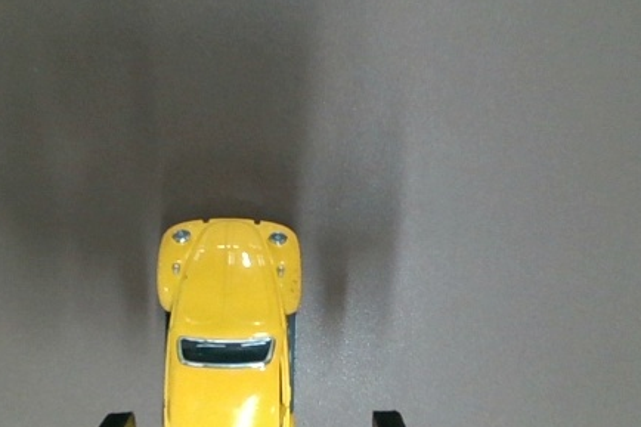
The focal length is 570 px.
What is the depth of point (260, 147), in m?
0.190
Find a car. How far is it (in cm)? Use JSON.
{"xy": [228, 361], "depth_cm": 16.4}
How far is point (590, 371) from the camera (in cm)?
20.8
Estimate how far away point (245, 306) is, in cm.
16.6
